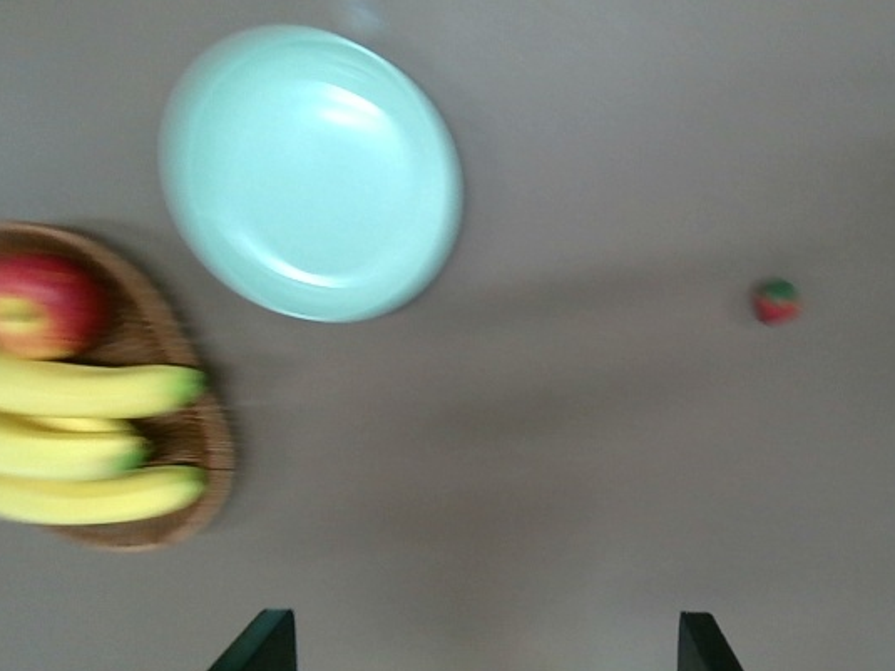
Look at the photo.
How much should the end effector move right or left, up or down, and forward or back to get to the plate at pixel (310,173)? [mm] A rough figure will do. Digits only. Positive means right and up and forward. -152, +187, +328
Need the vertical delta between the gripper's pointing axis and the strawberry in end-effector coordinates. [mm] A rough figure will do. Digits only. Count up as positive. +94
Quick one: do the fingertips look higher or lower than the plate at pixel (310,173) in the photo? lower
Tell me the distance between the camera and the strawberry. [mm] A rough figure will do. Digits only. 503
